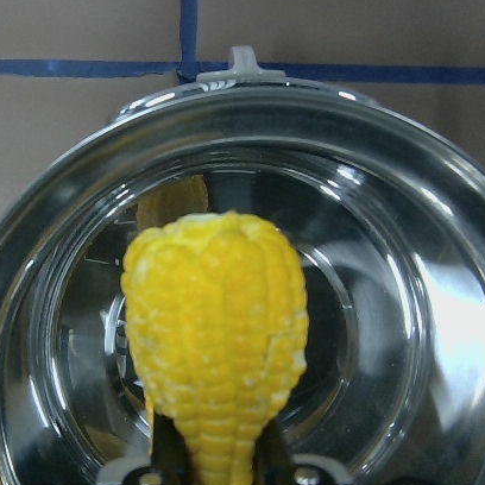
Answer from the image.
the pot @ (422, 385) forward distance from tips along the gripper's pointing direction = 9 centimeters
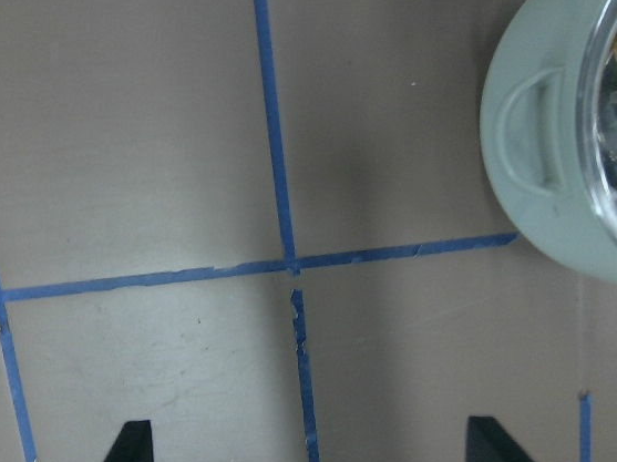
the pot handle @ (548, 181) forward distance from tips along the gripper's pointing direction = 18 centimeters
